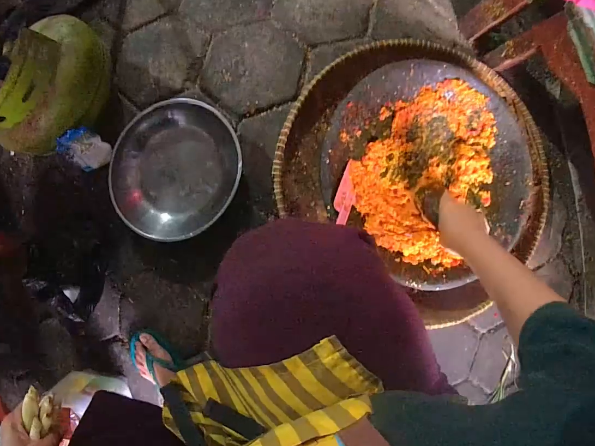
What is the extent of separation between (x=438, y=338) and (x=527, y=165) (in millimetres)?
414

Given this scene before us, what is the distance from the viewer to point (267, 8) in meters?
0.591

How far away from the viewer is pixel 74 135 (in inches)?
18.53

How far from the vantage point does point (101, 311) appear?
614 mm

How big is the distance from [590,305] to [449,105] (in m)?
0.703

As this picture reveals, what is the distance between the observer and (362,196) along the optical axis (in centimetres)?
54.7

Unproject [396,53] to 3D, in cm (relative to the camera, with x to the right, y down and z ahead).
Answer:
(18.2, -33.9, 58.0)

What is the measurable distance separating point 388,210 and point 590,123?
0.389 metres

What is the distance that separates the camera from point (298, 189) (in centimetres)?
58.7

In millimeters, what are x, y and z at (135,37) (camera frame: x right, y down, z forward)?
(-354, -400, 575)

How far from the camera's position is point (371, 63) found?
591 mm

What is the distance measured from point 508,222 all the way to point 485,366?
0.374 metres

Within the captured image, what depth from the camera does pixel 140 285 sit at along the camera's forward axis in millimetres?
606

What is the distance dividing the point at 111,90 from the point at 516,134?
0.803 metres

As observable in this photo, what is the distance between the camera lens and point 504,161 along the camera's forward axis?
54.4 centimetres

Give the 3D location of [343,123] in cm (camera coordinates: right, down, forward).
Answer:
(7.0, -16.0, 51.7)

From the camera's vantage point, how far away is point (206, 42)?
587 mm

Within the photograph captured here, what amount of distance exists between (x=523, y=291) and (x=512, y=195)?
0.293 metres
